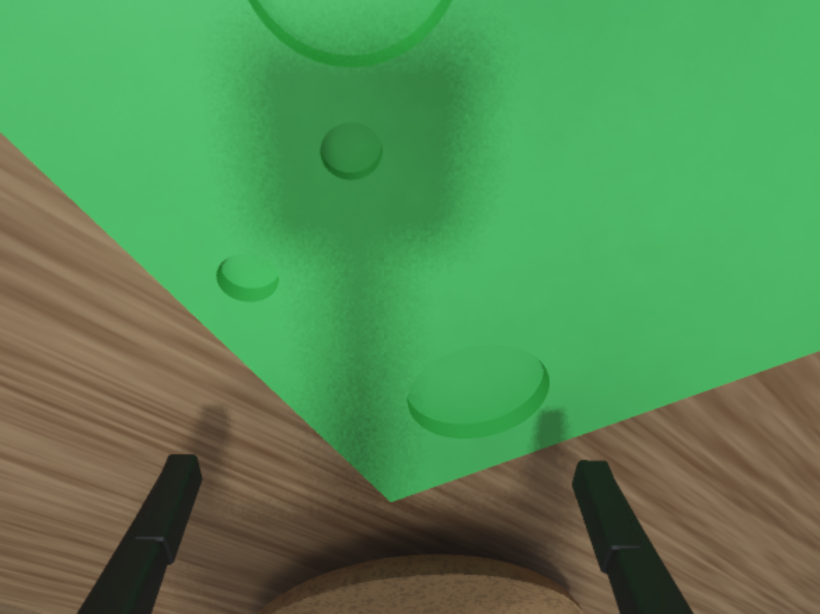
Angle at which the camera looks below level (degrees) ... 48°
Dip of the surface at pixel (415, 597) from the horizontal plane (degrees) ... 0°
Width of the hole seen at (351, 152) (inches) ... 0.5 inches
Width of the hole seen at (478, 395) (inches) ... 1.6 inches
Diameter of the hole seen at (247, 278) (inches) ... 0.6 inches
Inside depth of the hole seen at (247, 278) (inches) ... 0.2 inches
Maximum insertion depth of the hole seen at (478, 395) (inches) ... 0.2 inches
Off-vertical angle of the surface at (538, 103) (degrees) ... 90°
